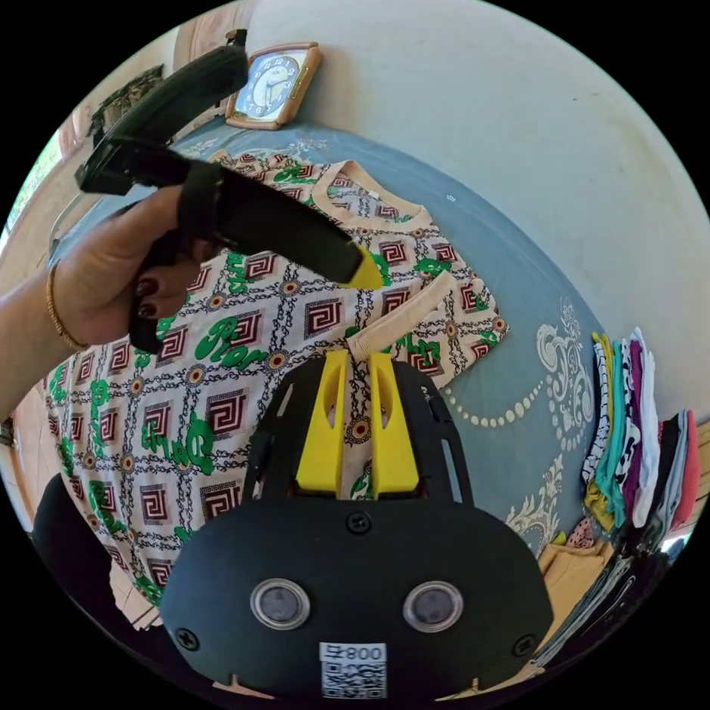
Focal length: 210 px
Q: Pick the farther one: the point at (424, 281) or the point at (362, 467).
A: the point at (424, 281)
Q: dist the point at (483, 431) to the point at (533, 339)?
A: 0.219 m
Q: Could you tell me how far apart the point at (362, 467) and the point at (333, 337) really are?
A: 0.147 m
Q: How far is the point at (483, 431) from me, looking through this camera?
A: 0.237 m
